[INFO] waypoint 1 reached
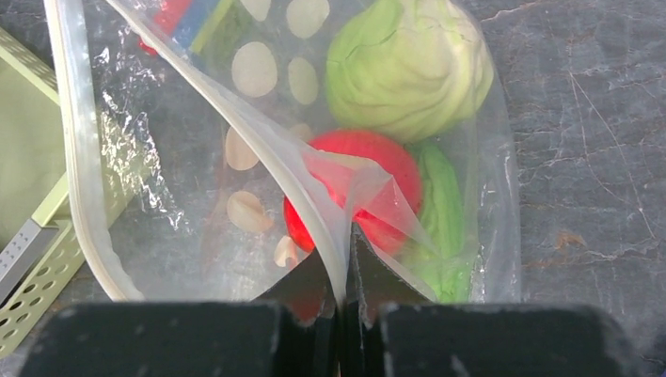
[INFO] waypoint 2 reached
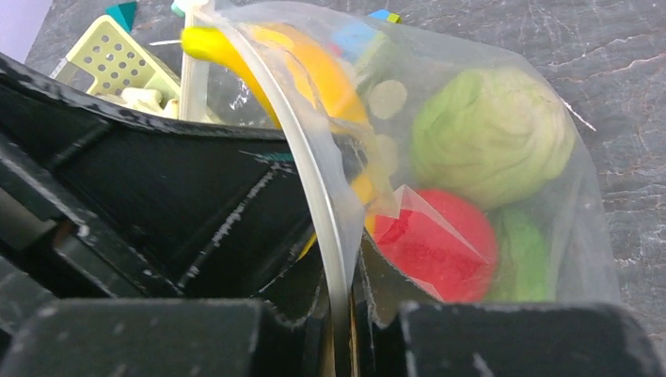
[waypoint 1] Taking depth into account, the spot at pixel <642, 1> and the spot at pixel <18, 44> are 481mm apart.
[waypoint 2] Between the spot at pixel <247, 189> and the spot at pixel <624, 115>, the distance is 288mm.
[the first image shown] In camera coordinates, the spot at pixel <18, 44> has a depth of 332mm.
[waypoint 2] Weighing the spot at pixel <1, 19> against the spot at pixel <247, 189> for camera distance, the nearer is the spot at pixel <247, 189>.
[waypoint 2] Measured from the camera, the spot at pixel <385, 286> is 86mm away.
